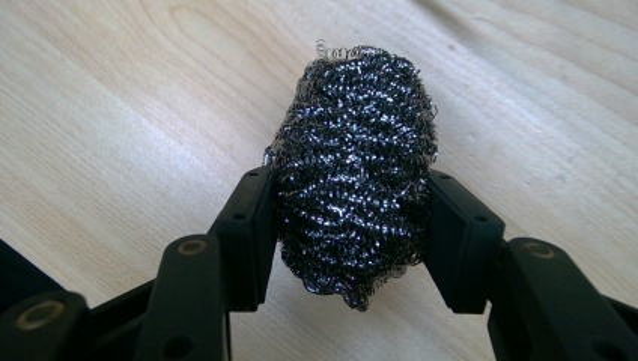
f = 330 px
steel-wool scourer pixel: (351, 170)
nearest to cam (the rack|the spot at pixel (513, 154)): Can't see any rack.
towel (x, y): Not in this picture.
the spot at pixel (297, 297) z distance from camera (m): 0.149
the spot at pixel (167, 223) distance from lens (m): 0.151
